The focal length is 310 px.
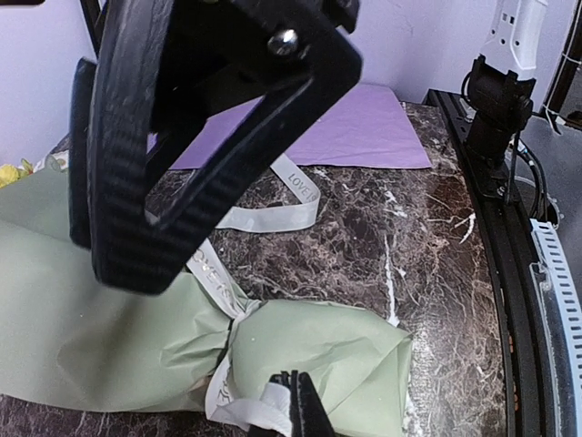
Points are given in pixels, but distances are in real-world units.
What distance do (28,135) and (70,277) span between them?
49.8cm

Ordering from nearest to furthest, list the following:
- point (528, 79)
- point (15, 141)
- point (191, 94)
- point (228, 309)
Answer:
point (191, 94)
point (228, 309)
point (528, 79)
point (15, 141)

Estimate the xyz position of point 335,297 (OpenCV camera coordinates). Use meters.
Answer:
(0.047, 0.070, 0.274)

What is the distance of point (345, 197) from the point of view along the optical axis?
0.355 m

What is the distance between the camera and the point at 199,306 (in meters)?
0.213

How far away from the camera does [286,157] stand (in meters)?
0.402

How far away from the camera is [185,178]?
0.389 metres

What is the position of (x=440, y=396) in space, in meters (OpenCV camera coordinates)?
(0.128, 0.144, 0.204)

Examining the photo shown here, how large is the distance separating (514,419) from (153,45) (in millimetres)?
327

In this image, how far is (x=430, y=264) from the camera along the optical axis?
289mm

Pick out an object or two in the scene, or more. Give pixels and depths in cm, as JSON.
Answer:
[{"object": "sage-green paper", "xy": [327, 350], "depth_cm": 17.6}]

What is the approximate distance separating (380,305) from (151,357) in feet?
0.638

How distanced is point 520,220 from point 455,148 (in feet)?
0.492

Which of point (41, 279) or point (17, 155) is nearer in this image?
point (41, 279)

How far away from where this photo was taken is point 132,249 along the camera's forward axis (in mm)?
57

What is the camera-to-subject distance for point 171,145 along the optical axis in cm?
13.3

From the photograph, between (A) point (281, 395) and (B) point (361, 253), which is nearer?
(A) point (281, 395)

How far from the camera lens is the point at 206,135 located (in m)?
0.449
